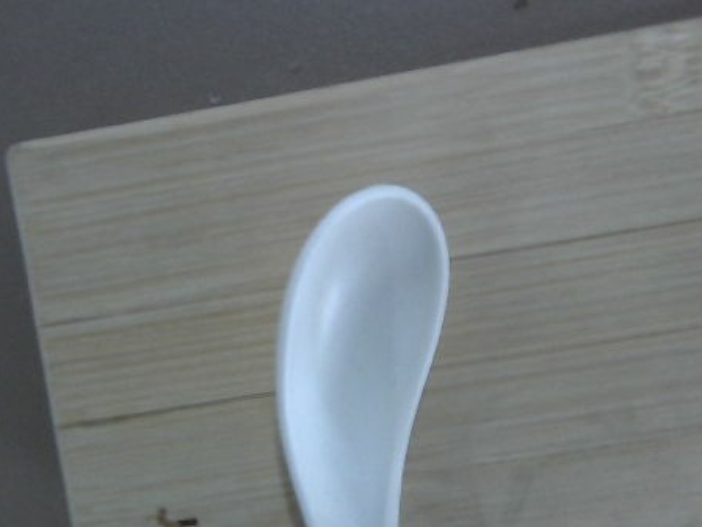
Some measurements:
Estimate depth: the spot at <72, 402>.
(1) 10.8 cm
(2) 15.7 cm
(2)
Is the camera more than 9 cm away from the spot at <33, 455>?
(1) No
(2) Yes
(2)
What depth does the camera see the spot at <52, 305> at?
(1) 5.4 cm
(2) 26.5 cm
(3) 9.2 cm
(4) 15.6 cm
(4)
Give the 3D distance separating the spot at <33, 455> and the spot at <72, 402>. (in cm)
2.9 cm.
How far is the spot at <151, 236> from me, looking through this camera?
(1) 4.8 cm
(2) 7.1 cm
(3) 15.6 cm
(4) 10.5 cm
(3)
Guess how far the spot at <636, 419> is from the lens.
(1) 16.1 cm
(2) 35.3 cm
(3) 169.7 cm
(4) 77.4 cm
(1)
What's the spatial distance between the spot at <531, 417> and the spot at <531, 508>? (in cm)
2.0 cm.
